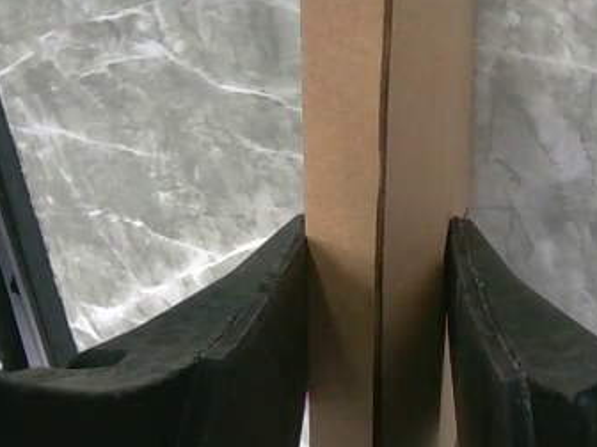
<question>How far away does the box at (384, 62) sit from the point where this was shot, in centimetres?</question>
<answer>11.0 centimetres.</answer>
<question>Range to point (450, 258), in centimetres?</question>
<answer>12.7 centimetres.</answer>
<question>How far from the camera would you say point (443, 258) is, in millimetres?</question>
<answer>133 millimetres.</answer>
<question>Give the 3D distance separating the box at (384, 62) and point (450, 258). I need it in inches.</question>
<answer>1.5 inches.</answer>
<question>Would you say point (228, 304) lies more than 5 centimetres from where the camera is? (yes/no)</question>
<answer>Yes.</answer>
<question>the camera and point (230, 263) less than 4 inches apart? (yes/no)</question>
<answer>No.</answer>
